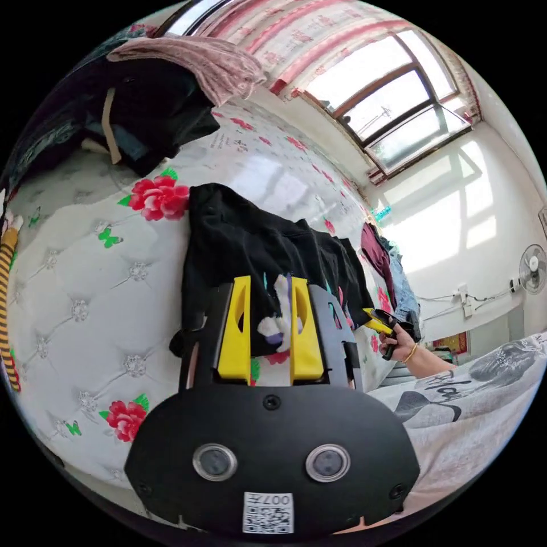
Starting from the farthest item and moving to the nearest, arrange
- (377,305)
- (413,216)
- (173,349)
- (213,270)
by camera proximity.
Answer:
(413,216) → (377,305) → (213,270) → (173,349)

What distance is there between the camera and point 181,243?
24.3 cm

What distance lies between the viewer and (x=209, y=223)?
9.59 inches

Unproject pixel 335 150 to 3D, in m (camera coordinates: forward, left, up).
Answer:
(1.364, -0.667, 1.409)

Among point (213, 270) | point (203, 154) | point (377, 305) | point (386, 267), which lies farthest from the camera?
point (386, 267)

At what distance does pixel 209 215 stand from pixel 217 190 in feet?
0.241

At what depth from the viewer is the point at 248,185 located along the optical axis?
0.411 metres

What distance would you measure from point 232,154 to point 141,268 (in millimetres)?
471

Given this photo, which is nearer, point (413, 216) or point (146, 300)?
point (146, 300)

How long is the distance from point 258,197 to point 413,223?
72.15 inches

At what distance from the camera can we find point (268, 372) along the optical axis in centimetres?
24.4

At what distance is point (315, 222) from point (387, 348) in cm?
47.1

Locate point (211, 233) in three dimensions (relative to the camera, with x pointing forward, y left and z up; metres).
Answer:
(0.231, 0.098, 0.068)

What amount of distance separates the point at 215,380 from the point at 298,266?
0.259 metres

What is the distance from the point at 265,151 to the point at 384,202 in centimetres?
174.7

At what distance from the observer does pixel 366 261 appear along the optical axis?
772 millimetres

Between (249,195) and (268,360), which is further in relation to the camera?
(249,195)

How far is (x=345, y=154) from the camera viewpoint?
1.395m

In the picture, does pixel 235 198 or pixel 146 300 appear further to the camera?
pixel 235 198

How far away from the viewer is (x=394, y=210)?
147.8 centimetres

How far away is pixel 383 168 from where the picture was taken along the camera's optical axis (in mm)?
1285

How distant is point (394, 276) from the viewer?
3.040 ft

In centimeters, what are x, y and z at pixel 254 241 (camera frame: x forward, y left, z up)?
(28.7, 3.8, 6.8)
